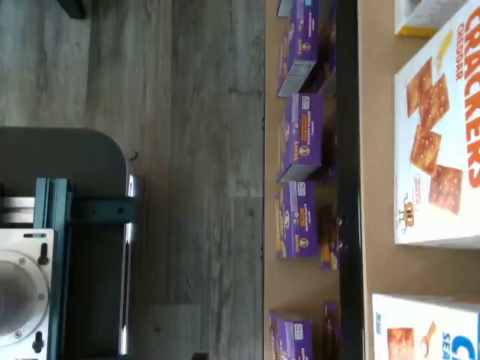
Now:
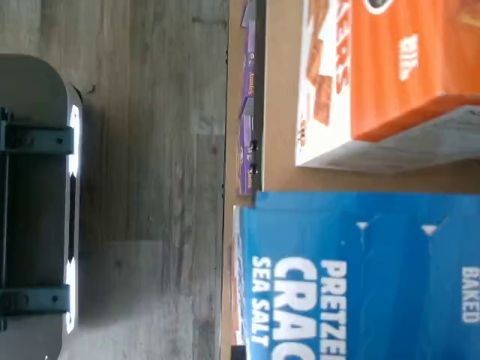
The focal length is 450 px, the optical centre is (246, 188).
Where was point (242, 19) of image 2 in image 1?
[279, 89]
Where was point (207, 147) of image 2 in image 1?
[244, 209]
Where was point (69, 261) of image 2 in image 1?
[122, 331]
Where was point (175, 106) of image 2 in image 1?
[213, 170]
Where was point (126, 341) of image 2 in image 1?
out of view
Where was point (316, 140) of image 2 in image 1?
[433, 224]
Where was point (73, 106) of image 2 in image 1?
[130, 175]
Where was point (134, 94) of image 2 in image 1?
[174, 160]
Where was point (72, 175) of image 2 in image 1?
[127, 243]
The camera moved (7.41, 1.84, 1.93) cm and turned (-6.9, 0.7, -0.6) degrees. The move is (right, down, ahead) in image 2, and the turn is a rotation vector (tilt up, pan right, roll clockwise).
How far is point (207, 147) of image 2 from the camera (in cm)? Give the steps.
In image 1: (244, 209)
Lens distortion: small
Corrected for the turn = (244, 209) rotated by (6.9, -0.7, 0.6) degrees = (239, 155)
Parallax in x = 239 − 207 = 32 px
Pixels from centre = 239 − 246 = -7 px
Depth = (focal length × move right − pixels from centre × move ahead) ÷ parallax = (450 × 7.41 − (-7) × 1.93) ÷ 32 = (3334.5 − (-13.51)) ÷ 32 = 3348.01 ÷ 32 = 104.6 cm
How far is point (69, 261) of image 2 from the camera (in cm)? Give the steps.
In image 1: (122, 331)
Lens distortion: small
Corrected for the turn = (122, 331) rotated by (6.9, -0.7, 0.6) degrees = (119, 272)
Parallax in x = 119 − 69 = 50 px
Pixels from centre = 119 − 246 = -127 px
Depth = (focal length × move right − pixels from centre × move ahead) ÷ parallax = (450 × 7.41 − (-127) × 1.93) ÷ 50 = (3334.5 − (-245.11)) ÷ 50 = 3579.61 ÷ 50 = 71.6 cm
